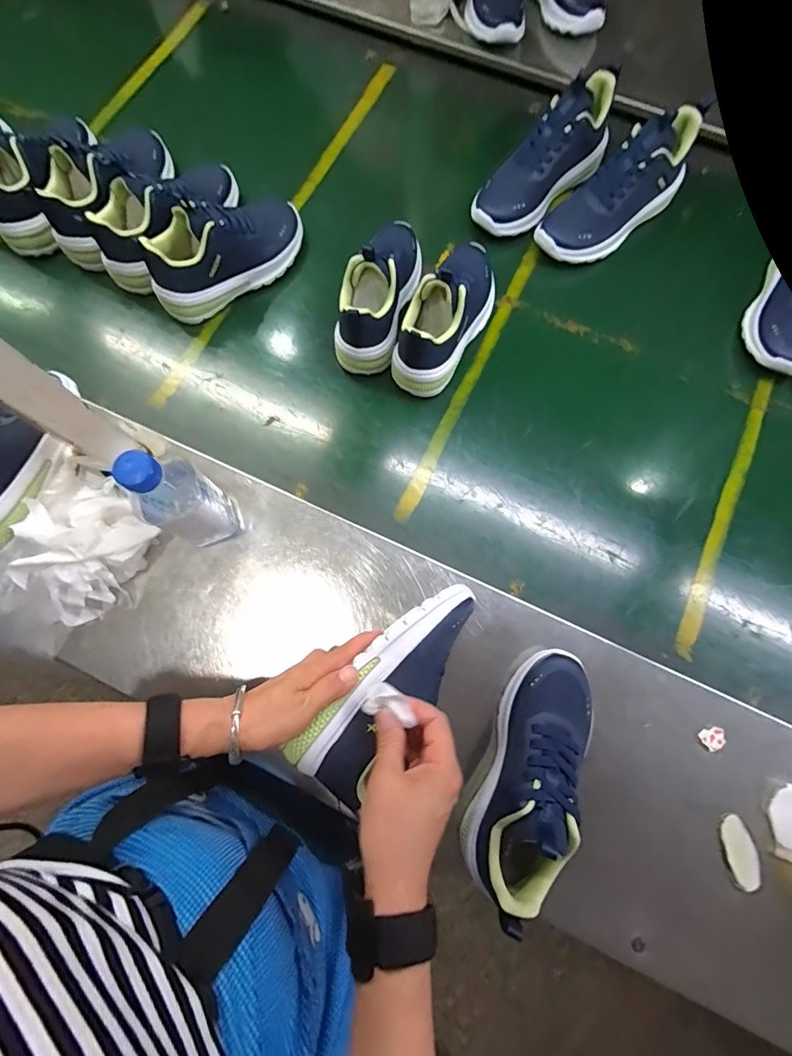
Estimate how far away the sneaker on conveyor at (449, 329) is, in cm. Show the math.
Edges: (483, 247), (407, 393)
Physical size ≈ 20.2 cm
Size in pixels = sqrt((483 - 407)^2 + (393 - 247)^2) = 165 px
Focal length ≈ 440 px
Depth = focal length * physical size / size in pixels = 440 * 20.2 / 165 = 53.9 cm
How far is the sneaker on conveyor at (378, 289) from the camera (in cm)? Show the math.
Edges: (403, 221), (348, 373)
Physical size ≈ 20.4 cm
Size in pixels = sqrt((403 - 348)^2 + (373 - 221)^2) = 162 px
Depth = focal length * physical size / size in pixels = 440 * 20.4 / 162 = 55.4 cm
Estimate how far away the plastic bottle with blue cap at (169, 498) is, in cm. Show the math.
Edges: (120, 454), (227, 539)
Physical size ≈ 13.2 cm
Size in pixels = sqrt((227 - 120)^2 + (539 - 454)^2) = 137 px
Depth = focal length * physical size / size in pixels = 440 * 13.2 / 137 = 42.4 cm
